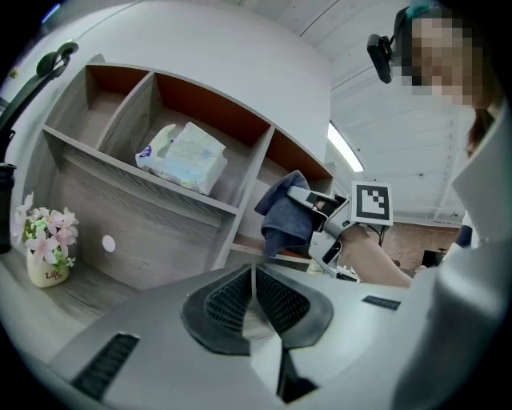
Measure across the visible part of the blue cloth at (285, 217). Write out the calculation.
True size ≈ 13.5 cm
Opposite edges: (278, 182), (291, 246)
Size in the image = √((291 − 278)² + (246 − 182)²) = 65 px
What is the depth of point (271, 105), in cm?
39.4
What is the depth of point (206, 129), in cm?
30.3
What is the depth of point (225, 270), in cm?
9.2
